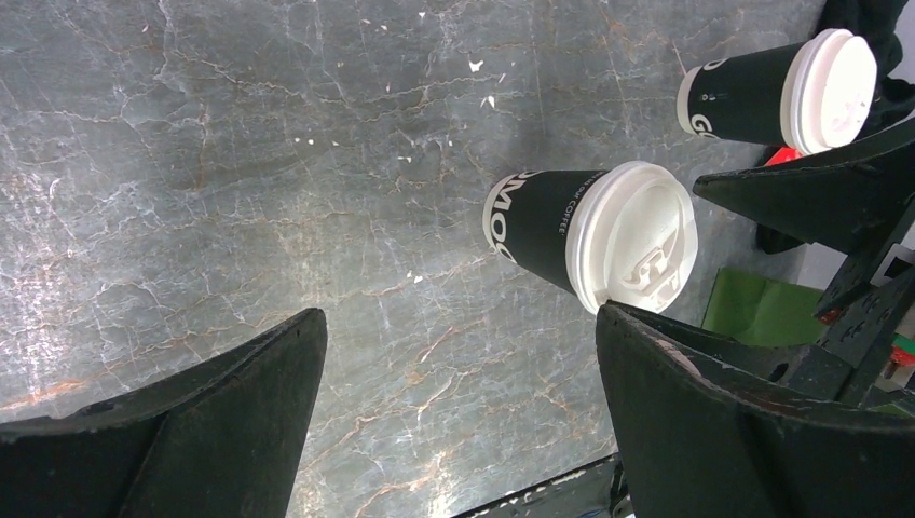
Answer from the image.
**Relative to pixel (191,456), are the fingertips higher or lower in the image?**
higher

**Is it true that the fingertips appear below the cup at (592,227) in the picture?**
yes

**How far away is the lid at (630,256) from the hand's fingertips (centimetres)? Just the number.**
13

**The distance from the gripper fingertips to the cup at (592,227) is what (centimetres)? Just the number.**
11

